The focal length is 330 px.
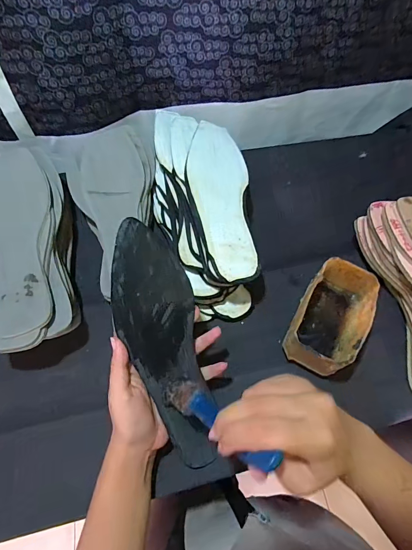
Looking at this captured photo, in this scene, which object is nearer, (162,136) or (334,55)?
(162,136)

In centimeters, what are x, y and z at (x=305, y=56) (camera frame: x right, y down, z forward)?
(19.9, -43.7, 66.3)

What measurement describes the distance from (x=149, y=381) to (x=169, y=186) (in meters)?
0.270

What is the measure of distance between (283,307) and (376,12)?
0.605 m

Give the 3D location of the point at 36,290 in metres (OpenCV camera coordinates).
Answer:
(-0.189, 0.017, 0.368)

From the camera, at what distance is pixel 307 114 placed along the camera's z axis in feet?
2.620

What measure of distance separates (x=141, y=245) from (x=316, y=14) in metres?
0.590

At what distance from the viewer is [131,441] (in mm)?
301

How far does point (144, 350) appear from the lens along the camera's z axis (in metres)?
0.327

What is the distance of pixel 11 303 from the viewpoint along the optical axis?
0.356m

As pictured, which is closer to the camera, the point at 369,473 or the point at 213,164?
the point at 369,473

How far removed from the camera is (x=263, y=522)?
1.187 feet

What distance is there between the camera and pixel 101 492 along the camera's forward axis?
0.298m

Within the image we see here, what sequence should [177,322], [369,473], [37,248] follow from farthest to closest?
[37,248] > [177,322] > [369,473]

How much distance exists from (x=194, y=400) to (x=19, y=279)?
24.0cm

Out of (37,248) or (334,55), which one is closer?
(37,248)

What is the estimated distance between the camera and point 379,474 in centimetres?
26.0

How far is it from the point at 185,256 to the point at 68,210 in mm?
194

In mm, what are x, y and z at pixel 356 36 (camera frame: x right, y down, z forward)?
(297, -470, 652)

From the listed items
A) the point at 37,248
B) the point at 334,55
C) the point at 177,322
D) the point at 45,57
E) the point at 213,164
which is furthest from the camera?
the point at 334,55

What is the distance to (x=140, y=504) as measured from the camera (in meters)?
0.310

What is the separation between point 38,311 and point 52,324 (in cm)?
2.1

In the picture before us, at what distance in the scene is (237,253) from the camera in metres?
0.399
